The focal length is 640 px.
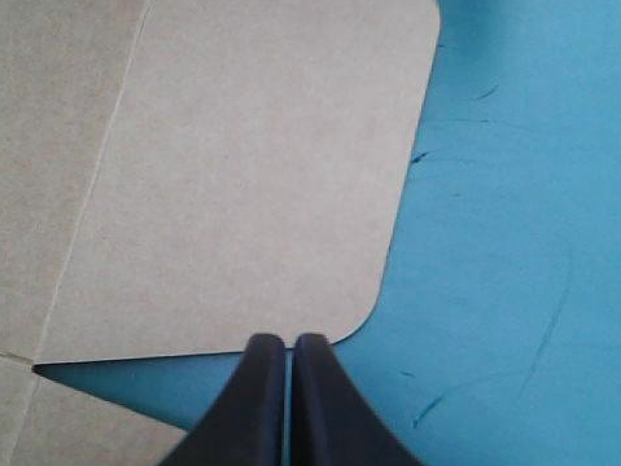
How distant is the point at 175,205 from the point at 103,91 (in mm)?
43

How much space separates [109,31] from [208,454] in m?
0.158

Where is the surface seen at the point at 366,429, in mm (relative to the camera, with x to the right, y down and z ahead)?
(7, 26, 87)

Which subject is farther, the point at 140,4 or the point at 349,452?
the point at 140,4

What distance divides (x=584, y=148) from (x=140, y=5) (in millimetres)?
143

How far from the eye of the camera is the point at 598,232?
0.615 feet

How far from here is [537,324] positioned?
179 millimetres

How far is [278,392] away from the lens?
0.096 meters

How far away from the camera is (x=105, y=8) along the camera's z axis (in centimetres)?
19.9

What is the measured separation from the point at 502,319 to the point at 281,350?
0.089m

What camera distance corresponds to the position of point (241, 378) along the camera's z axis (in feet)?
0.325

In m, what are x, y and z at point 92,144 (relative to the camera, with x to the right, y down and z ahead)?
(-0.065, -0.027, 0.189)

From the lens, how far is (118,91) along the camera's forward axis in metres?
0.193

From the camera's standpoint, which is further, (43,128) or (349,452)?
(43,128)

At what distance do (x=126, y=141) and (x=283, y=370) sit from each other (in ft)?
0.369

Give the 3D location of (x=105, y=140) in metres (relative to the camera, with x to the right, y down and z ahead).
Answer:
(-0.062, -0.028, 0.190)

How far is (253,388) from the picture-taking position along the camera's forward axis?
0.314 ft

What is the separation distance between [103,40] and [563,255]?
0.151 m

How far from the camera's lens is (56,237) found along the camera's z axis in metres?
0.182

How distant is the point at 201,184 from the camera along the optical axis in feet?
0.614
